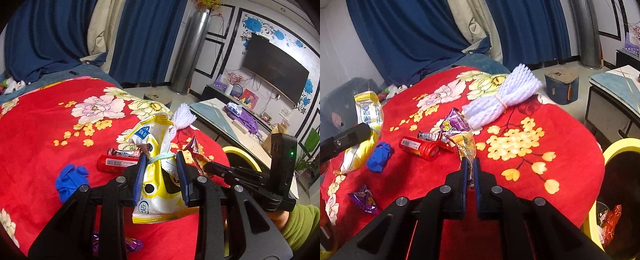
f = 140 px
Of the red cylindrical tube near (419, 147) and the purple-and-orange crinkled candy wrapper near (460, 135), the more distant from the viewpoint is the red cylindrical tube.
Of the crumpled blue glove near (379, 157) and point (565, 98), the camera is farther from point (565, 98).
The camera depth at point (573, 214) is 10.4cm.
Along the camera's viewing axis, point (384, 43) is 107.0cm out.
From the look of it, point (484, 18) is 115.1cm from the camera.
Point (506, 116) is at a depth of 24.3cm.
